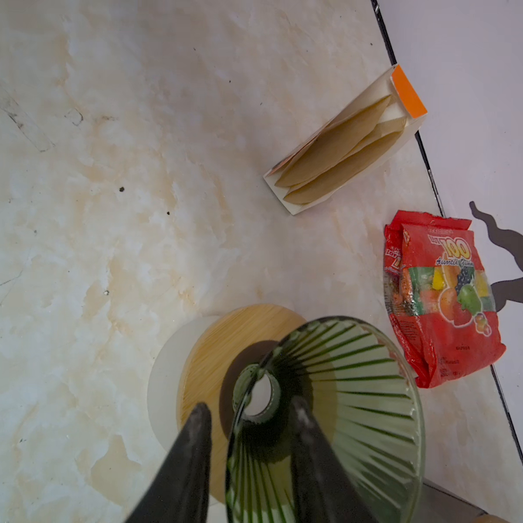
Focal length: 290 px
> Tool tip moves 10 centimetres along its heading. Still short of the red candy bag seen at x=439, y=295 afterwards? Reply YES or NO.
YES
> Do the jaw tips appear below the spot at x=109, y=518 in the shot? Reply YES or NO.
NO.
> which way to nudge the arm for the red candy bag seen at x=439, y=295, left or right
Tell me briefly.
Pretty sure it's right.
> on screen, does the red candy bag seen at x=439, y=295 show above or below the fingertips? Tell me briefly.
The red candy bag seen at x=439, y=295 appears above the fingertips in the picture.
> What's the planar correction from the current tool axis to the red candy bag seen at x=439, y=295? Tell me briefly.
Go 22.4 centimetres to the right and 11.0 centimetres down.
